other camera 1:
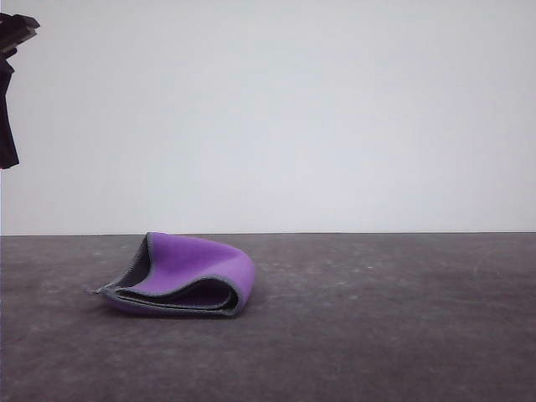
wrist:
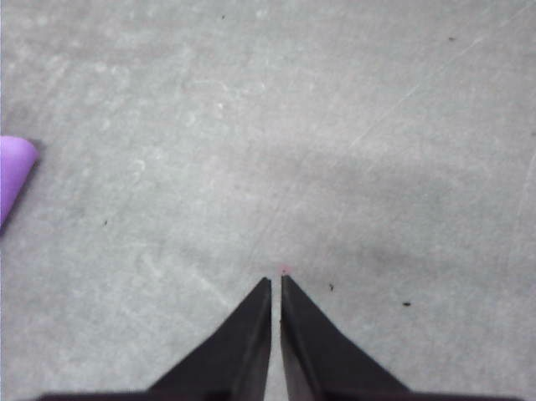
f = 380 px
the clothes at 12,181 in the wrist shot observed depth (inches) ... 12.6
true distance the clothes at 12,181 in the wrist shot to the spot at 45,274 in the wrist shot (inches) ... 3.3
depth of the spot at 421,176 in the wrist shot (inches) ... 11.9
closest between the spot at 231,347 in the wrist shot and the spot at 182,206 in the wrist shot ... spot at 231,347 in the wrist shot
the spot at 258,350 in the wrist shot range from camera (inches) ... 3.3
